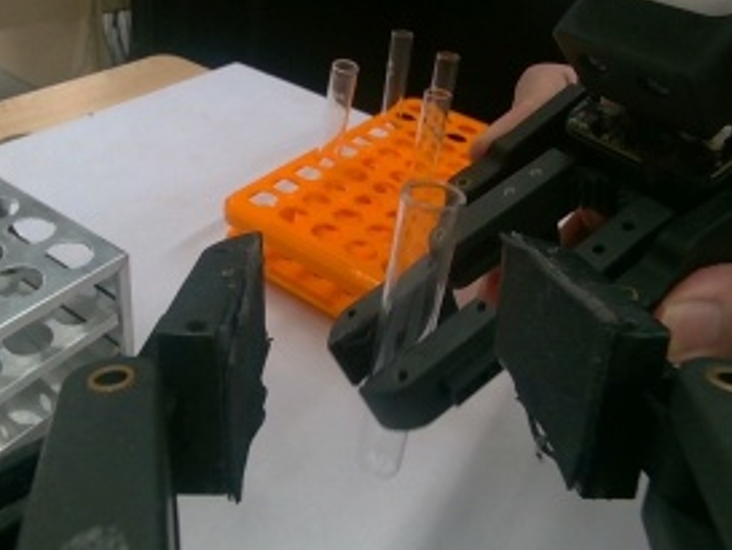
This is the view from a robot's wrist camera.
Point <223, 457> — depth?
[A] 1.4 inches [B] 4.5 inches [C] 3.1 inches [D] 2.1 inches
C
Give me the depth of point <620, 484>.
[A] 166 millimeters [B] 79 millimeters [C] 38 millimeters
B
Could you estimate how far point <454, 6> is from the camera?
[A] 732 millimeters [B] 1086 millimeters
B
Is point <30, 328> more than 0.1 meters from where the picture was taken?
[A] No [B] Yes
B
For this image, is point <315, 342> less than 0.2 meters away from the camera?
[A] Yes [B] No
B
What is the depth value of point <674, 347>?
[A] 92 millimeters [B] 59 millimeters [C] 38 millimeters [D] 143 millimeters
D
